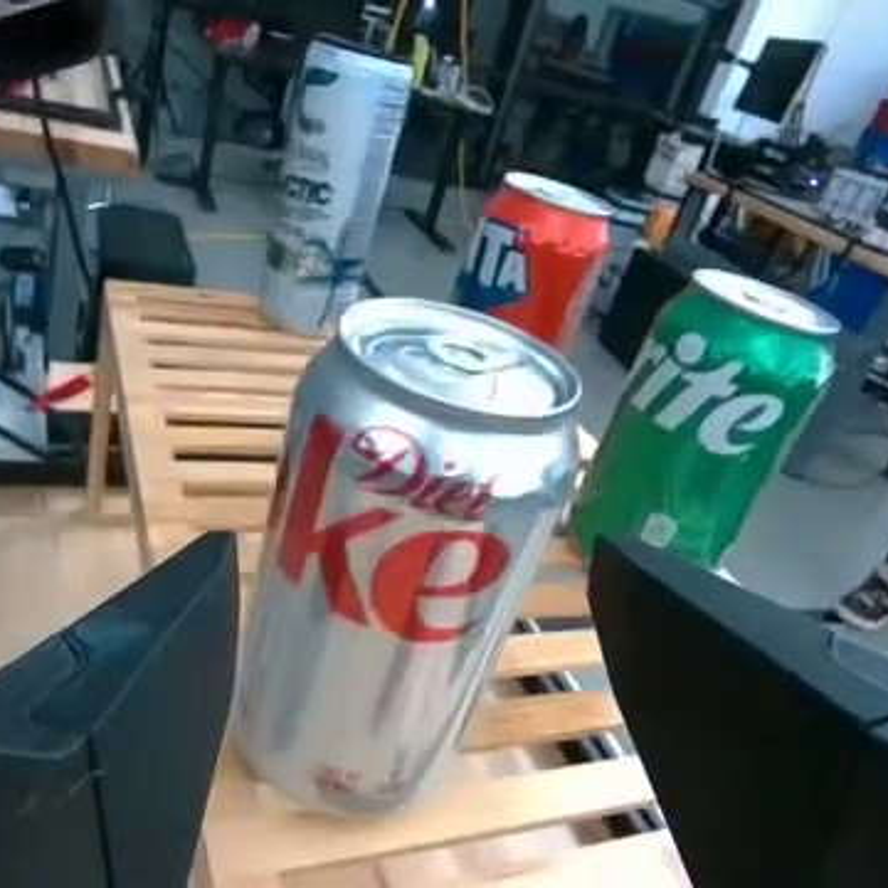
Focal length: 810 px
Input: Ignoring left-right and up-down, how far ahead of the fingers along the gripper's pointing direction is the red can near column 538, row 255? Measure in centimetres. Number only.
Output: 27.9
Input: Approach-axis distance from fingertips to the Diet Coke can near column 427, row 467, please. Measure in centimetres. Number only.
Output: 4.6
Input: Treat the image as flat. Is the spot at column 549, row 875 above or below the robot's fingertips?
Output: below
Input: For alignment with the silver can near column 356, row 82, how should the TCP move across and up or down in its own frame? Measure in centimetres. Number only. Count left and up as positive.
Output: [1.5, 8.1]
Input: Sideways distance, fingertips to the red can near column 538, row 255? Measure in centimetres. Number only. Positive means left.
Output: -6.9
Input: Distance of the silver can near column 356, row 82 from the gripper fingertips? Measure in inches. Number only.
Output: 13.8
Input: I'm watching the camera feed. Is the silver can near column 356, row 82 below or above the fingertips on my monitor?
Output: above
